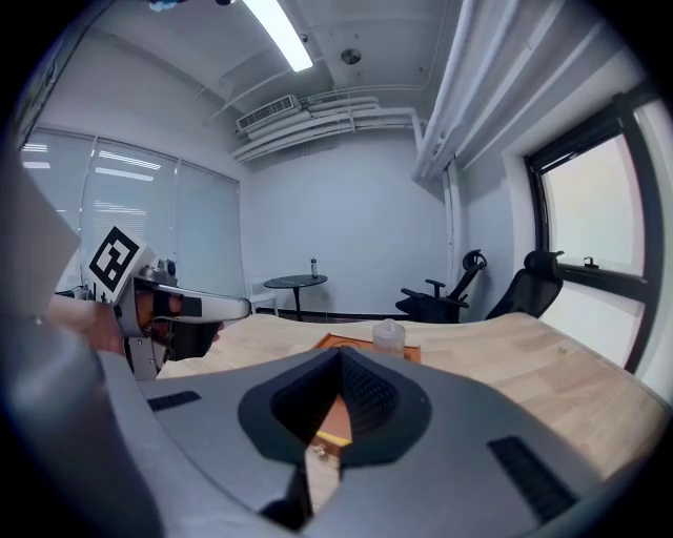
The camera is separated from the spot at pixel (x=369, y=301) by 2.20 m.
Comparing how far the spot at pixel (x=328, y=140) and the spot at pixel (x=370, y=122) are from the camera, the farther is the spot at pixel (x=328, y=140).
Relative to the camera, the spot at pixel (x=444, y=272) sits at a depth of 1.89 m.
